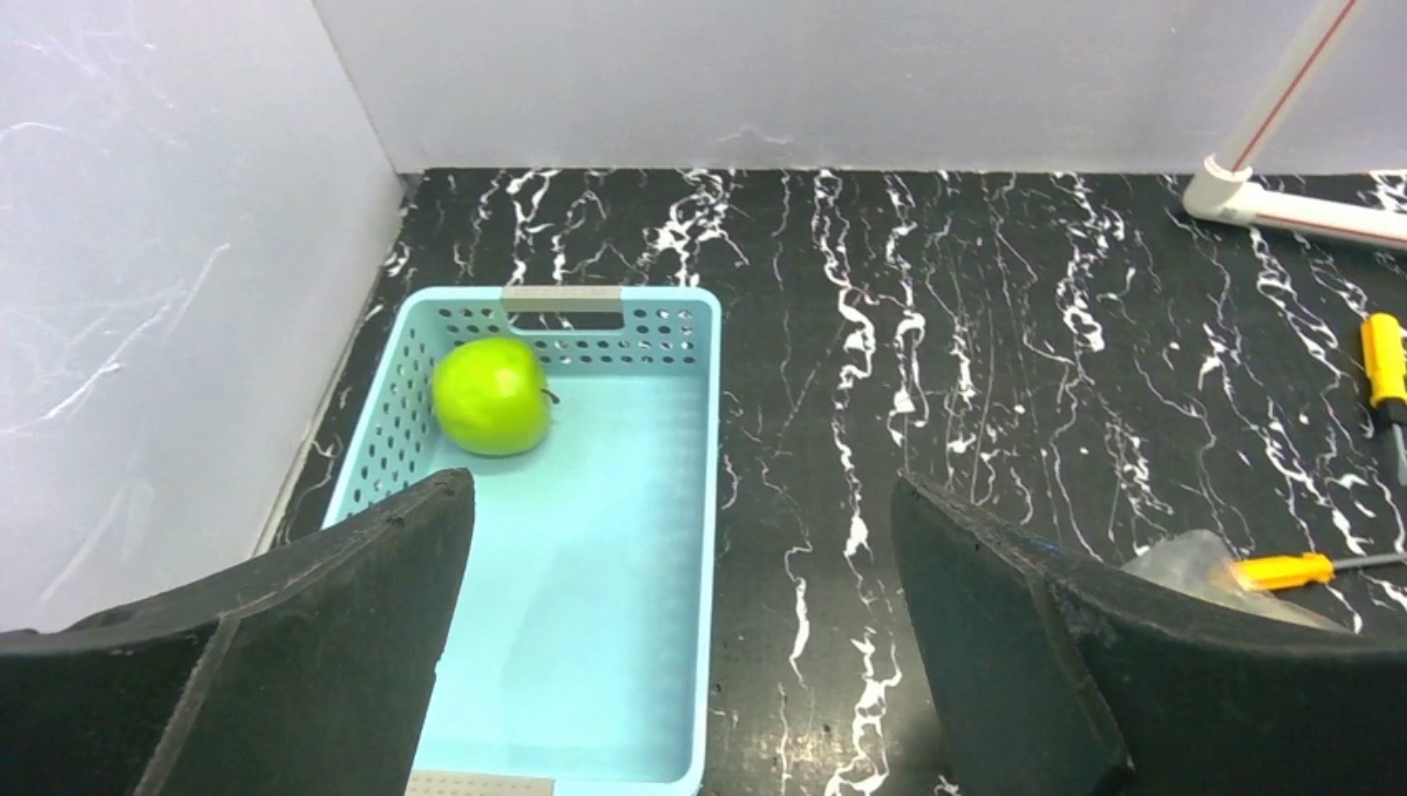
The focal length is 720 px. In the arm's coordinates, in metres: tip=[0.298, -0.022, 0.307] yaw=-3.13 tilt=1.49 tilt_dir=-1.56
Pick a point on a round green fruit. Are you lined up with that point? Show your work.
Round green fruit: at (493, 397)
Going straight down, the gripper lands at: (702, 714)
Offset right in the picture ≈ -0.128 m
Offset up in the picture ≈ 0.189 m
Picture right, in the arm's axes = (cos(yaw), sin(yaw)) = (cos(-3.13), sin(-3.13)) = (-1.000, -0.012)
Picture up, in the arm's axes = (-sin(yaw), cos(yaw)) = (0.012, -1.000)
Move = offset right × picture right + offset up × picture up = -0.128 × (-1.000, -0.012) + 0.189 × (0.012, -1.000) = (0.130, -0.187) m
Goal = tip + move = (0.298, -0.022) + (0.130, -0.187) = (0.428, -0.209) m
Distance to move = √(0.130² + (-0.187)²) = 0.228 m
Lined up (within 0.02 m)? 0.228 ≥ 0.02, so no
